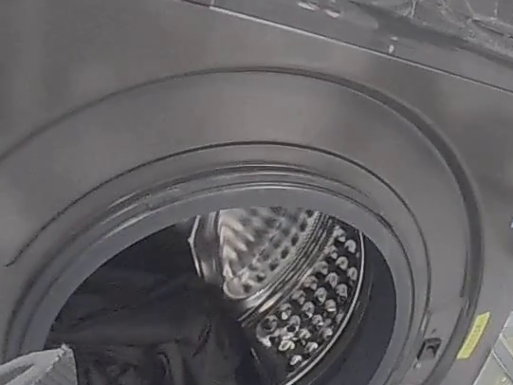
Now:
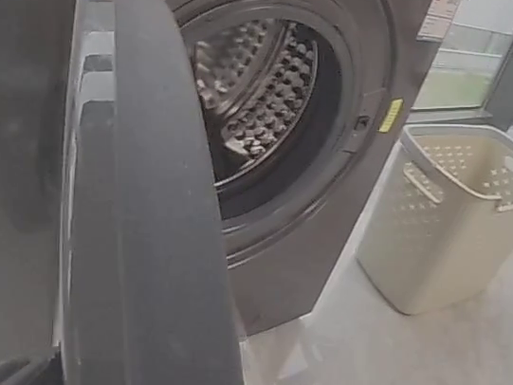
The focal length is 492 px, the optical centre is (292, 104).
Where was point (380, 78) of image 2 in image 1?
[458, 285]
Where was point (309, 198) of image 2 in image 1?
out of view
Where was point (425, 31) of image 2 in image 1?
out of view
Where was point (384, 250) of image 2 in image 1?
out of view
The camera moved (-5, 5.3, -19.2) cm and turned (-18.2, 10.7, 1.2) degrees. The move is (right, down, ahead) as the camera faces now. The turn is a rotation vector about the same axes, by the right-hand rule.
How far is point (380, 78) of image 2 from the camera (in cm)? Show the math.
In image 1: (458, 285)
Lens distortion: too large to triangulate
Depth ≈ 64.9 cm
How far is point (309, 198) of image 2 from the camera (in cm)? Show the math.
In image 1: out of view, so can't triangulate
Depth ≈ 70.4 cm
